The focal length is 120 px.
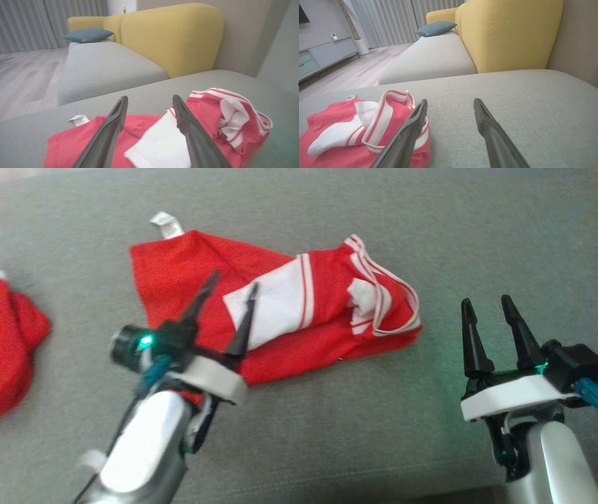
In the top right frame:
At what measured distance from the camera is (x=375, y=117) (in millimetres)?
151

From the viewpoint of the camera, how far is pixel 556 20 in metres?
0.42

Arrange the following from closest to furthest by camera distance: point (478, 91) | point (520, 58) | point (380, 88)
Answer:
1. point (478, 91)
2. point (380, 88)
3. point (520, 58)

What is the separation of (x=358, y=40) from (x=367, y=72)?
1.69 metres

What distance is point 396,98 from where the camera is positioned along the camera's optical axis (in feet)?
0.71

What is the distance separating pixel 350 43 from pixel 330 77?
1053 millimetres

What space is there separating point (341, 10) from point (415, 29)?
1.78 meters

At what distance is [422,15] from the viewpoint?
10.500 feet

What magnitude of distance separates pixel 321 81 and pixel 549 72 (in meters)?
2.77

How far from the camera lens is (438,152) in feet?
0.63

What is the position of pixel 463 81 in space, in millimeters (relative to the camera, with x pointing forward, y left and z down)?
(383, -49, -38)

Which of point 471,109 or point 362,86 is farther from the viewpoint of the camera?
point 362,86

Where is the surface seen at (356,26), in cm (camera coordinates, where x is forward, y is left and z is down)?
(302.7, 251.4, -181.7)

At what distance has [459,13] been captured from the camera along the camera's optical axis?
143.3cm

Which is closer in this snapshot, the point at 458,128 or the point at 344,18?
the point at 458,128

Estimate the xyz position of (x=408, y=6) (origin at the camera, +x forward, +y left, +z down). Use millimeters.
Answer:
(3054, 1078, -2357)

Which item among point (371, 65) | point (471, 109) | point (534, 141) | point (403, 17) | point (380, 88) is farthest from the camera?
point (403, 17)

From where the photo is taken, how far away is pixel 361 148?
0.20 metres

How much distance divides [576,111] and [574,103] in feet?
0.09

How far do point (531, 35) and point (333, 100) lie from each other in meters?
0.78

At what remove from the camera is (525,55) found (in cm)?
48.6

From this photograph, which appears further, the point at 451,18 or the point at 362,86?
the point at 451,18

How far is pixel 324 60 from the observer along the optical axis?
6.209 ft
